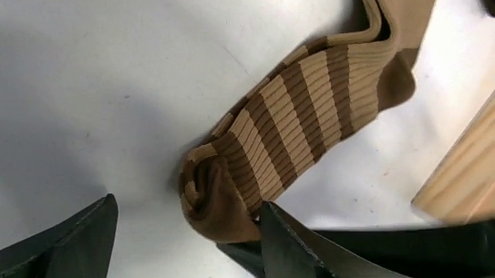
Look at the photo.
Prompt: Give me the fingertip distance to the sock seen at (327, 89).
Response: Something like 10.4 cm.

